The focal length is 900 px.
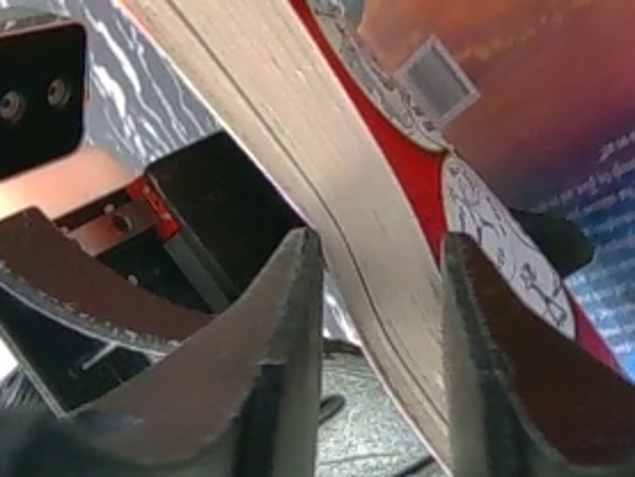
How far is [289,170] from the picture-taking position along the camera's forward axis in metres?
0.148

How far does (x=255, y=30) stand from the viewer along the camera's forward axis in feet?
0.453

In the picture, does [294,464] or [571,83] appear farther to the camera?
[571,83]

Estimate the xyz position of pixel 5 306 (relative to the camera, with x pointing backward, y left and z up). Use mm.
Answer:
(-203, 67, -14)

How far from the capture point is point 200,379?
8.8 cm

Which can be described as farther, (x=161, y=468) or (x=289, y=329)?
(x=289, y=329)

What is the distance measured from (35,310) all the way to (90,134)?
58.0 cm

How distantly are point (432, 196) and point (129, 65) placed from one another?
47.7 cm

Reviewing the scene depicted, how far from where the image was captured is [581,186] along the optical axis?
0.247 meters

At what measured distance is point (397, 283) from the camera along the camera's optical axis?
0.158 meters

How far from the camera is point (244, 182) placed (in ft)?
0.978

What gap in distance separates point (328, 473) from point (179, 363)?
0.364 ft

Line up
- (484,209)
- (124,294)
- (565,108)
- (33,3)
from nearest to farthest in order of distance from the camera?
(484,209), (124,294), (565,108), (33,3)

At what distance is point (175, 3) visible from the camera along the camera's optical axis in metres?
0.135

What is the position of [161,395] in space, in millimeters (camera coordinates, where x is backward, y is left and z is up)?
(-84, 14, -14)

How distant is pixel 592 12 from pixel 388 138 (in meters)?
0.084

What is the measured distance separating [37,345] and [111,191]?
0.232 ft

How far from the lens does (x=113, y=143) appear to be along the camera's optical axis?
72.5cm

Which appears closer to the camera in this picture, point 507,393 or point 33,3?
point 507,393

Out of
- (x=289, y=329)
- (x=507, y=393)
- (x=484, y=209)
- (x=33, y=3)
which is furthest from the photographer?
(x=33, y=3)

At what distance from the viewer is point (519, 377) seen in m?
0.085

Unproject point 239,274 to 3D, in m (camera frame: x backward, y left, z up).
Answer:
(-0.272, 0.023, -0.010)
